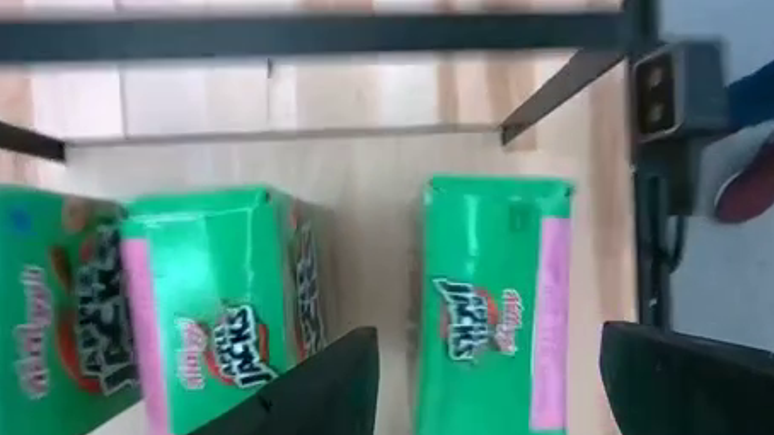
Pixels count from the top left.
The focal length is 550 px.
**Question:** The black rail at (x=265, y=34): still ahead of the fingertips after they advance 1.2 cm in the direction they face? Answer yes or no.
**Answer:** yes

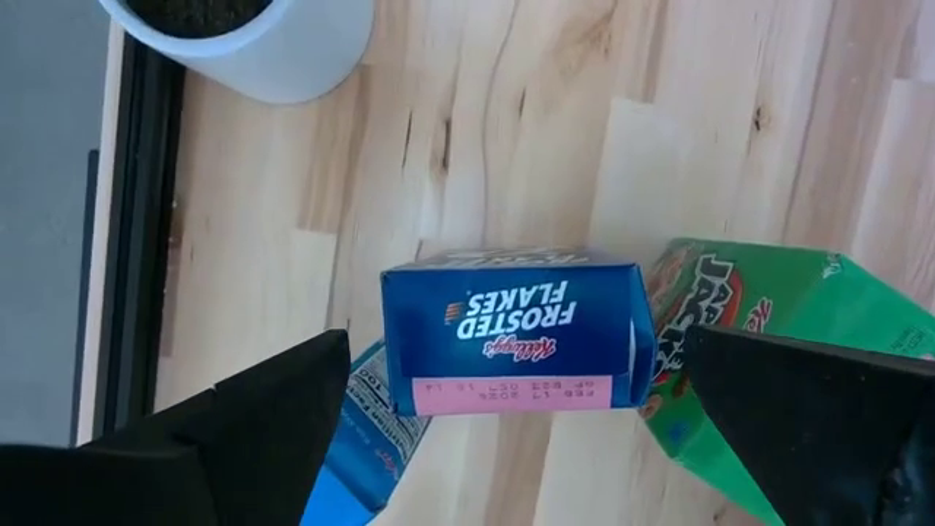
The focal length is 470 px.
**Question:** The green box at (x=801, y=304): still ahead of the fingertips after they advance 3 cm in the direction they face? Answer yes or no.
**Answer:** no

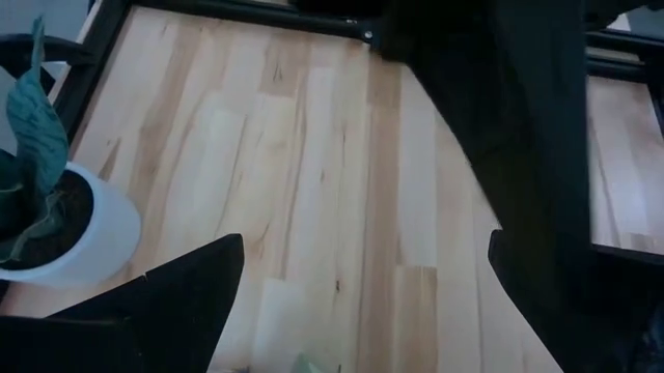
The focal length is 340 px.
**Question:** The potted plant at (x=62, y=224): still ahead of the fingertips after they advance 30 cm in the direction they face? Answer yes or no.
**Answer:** no

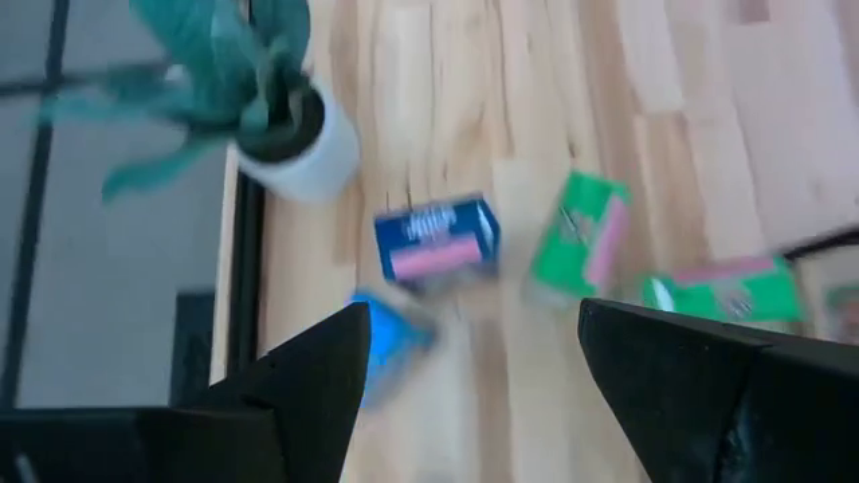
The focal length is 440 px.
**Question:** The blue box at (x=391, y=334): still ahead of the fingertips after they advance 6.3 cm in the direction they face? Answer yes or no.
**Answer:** yes

